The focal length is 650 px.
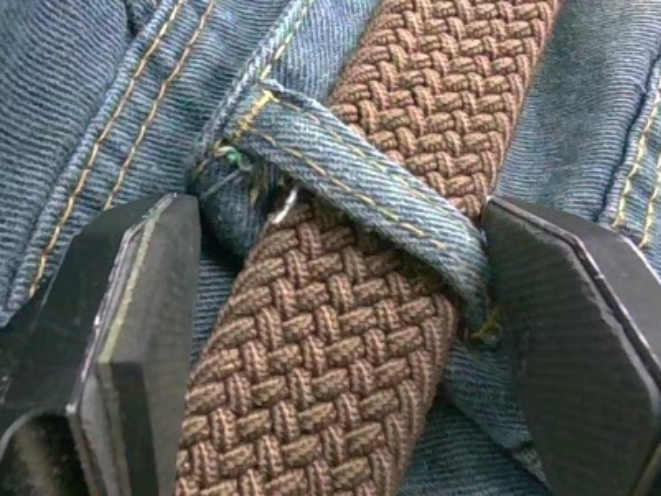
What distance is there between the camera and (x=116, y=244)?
68 mm

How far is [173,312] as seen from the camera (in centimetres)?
7.2

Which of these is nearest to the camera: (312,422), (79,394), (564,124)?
(79,394)

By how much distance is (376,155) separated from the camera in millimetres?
87

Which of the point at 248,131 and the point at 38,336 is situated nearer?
the point at 38,336

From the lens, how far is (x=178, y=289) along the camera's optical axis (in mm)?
74

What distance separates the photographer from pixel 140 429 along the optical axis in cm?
6.0

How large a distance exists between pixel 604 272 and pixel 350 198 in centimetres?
3.1

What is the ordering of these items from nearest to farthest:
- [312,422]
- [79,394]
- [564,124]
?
1. [79,394]
2. [312,422]
3. [564,124]

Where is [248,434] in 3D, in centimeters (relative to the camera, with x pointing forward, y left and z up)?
(7.6, 1.0, -2.1)

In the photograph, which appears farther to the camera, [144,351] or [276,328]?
[276,328]

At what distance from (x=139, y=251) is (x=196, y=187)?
0.100 ft

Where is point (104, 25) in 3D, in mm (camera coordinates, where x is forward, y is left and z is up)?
(98, 36, 35)

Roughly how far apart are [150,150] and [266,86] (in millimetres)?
23

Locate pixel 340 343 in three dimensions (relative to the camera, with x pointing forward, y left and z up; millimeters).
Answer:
(81, -1, -12)

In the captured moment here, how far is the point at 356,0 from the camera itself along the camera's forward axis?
4.58 inches

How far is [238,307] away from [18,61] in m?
0.047

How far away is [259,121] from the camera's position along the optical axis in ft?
0.290

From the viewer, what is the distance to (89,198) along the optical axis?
0.094 meters

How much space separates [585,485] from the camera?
0.069 metres

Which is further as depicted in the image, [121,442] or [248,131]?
[248,131]

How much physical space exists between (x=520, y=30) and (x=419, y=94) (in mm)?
22

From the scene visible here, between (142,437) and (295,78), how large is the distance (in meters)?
0.064
